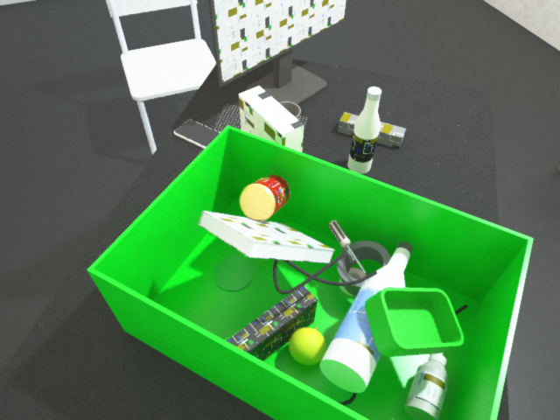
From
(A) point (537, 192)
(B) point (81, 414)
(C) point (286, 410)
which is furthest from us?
(A) point (537, 192)

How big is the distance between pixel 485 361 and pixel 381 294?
195mm

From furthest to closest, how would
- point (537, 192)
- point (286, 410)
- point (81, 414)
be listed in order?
point (537, 192)
point (81, 414)
point (286, 410)

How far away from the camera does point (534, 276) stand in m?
1.912

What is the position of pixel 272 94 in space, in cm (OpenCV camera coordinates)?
(-2.3, -35.4, 132.1)

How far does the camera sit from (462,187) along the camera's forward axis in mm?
1091

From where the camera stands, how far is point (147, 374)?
785 millimetres

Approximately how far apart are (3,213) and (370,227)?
1.965 metres

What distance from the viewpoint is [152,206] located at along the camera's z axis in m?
0.754

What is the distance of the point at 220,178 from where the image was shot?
3.085 feet

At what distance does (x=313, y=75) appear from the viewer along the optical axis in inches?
54.59

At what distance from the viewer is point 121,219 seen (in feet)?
3.331

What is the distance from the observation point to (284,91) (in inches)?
52.36

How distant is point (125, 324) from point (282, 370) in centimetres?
29.9

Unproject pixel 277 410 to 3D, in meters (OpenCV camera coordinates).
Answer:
(-0.003, 0.320, 0.690)

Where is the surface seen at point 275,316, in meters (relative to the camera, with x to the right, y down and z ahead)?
(-0.008, 0.186, 0.759)

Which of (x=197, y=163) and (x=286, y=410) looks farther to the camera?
(x=197, y=163)

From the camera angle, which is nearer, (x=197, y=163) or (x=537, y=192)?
(x=197, y=163)

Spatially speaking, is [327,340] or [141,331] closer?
[141,331]

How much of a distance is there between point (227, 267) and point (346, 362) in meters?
0.375

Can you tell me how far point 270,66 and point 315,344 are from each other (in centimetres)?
98.8

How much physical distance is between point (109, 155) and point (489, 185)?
1.971m

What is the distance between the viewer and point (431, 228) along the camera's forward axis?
80.6 cm
